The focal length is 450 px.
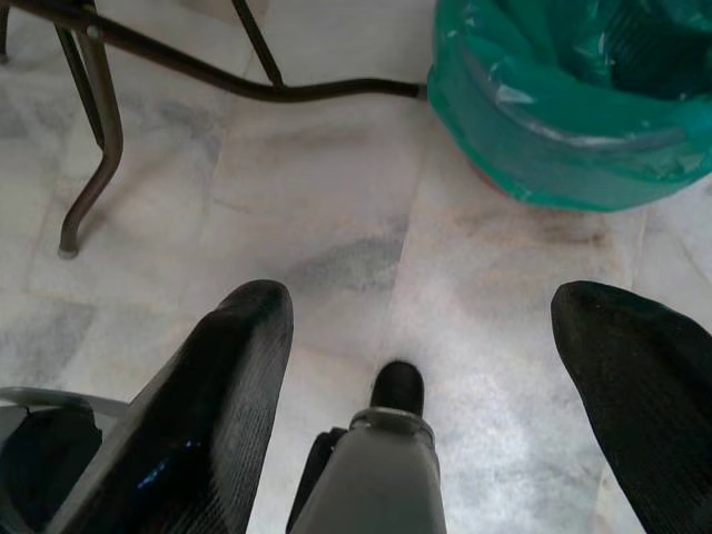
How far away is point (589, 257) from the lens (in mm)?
629

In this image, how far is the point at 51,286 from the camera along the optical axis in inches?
28.59

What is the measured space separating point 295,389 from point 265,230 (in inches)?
9.56

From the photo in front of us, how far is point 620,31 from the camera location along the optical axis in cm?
51.5

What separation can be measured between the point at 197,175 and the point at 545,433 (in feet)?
2.104

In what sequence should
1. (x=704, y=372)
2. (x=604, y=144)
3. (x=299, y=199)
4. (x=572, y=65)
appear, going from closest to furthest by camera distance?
(x=704, y=372) → (x=604, y=144) → (x=572, y=65) → (x=299, y=199)

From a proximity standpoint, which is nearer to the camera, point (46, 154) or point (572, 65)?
point (572, 65)

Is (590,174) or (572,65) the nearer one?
(590,174)

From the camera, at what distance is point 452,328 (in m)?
0.634

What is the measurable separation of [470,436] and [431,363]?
0.110 meters

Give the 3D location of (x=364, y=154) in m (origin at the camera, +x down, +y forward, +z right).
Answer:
(-0.172, 0.692, 0.011)

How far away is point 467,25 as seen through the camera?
1.297 feet

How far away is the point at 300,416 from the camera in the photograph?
640mm

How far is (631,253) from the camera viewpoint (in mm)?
624

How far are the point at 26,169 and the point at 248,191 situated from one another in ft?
1.344

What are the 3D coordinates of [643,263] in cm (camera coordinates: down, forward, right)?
(-0.4, 62.0, 39.8)

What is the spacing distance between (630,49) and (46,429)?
2.189ft

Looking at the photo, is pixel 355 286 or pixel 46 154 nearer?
pixel 355 286

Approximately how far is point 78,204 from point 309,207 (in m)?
0.321

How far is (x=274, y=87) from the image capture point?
560mm

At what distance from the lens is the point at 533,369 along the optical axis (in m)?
0.612

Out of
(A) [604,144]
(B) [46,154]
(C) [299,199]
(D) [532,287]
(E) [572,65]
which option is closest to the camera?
(A) [604,144]

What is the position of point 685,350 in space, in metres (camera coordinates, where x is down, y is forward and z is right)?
(0.012, 0.065, 0.048)
